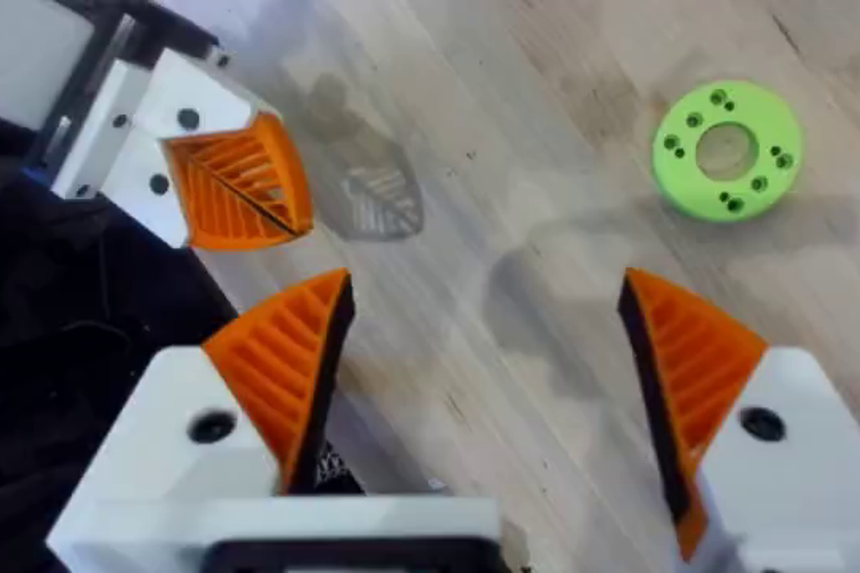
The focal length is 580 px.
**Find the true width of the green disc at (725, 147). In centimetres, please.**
9.0

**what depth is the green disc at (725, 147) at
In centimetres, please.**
39.2

